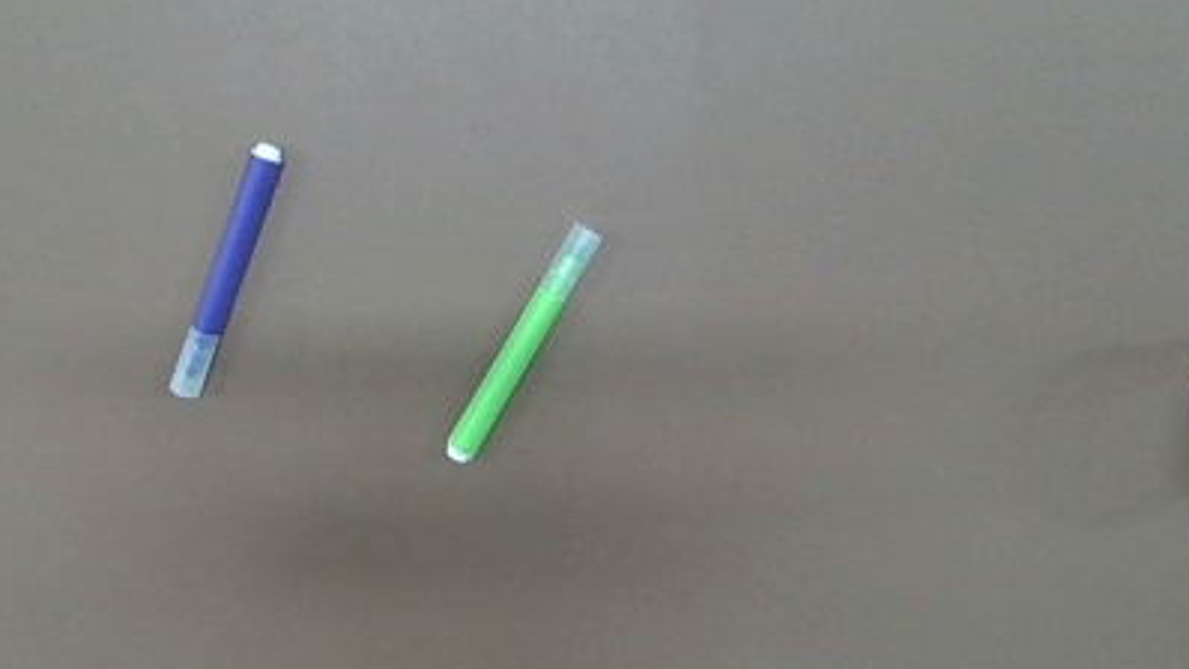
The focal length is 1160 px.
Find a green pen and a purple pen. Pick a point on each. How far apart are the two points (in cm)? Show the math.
Green pen: at (542, 312), depth ≈ 55.5 cm
Purple pen: at (270, 162), depth ≈ 54.7 cm
Difference in the image plane ≈ 14.7 cm
Depth difference = 55.5 - 54.7 = 0.8 cm
Total distance = sqrt(difference in the image plane^2 + depth difference^2) = sqrt(14.7^2 + 0.8^2) = 14.7 cm
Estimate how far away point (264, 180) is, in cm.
55.0
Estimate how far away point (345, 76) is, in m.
0.542
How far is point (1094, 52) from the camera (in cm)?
52.1
